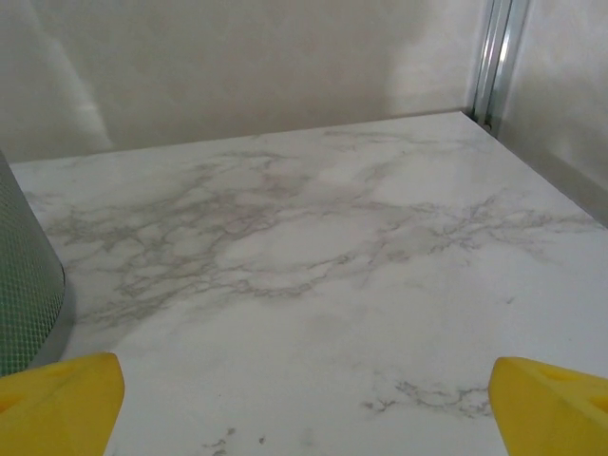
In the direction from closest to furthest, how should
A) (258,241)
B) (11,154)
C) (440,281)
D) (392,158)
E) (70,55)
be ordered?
(440,281) < (258,241) < (392,158) < (70,55) < (11,154)

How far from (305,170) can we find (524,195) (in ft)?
0.638

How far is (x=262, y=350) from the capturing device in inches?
8.22

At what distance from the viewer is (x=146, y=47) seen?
16.22 inches

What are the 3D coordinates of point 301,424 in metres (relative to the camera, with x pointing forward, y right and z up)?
(0.175, -0.001, -0.091)

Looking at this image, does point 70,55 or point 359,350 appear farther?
point 70,55

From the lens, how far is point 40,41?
0.396 m

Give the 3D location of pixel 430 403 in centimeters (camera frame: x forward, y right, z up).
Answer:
(17.8, 6.1, -8.3)

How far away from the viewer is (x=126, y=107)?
450 mm

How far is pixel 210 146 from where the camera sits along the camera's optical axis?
1.412 ft

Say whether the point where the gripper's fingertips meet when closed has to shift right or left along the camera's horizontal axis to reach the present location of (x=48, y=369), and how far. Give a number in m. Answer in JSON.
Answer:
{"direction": "left", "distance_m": 0.056}

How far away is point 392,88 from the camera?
0.472 m

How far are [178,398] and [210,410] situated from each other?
0.020 meters

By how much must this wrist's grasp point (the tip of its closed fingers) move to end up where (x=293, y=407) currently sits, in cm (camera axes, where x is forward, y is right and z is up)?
(8.8, -0.6, -5.0)

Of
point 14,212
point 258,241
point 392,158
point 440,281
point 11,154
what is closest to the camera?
point 14,212

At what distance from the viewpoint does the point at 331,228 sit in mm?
292

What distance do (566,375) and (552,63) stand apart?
41.1cm

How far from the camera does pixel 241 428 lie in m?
0.175

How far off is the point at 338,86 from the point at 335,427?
0.399 meters

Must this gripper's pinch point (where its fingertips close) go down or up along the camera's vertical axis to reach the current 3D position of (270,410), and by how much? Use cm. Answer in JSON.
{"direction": "down", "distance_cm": 5.1}

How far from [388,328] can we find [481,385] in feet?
0.177

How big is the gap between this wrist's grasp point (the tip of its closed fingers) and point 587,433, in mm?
56

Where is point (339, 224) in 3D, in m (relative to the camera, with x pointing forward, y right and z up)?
(0.295, 0.028, 0.005)

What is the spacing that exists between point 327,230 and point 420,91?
29.2 cm

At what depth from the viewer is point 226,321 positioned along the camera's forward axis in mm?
227

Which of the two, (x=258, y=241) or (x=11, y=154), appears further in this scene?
(x=11, y=154)

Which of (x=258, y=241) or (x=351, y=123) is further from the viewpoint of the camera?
(x=351, y=123)
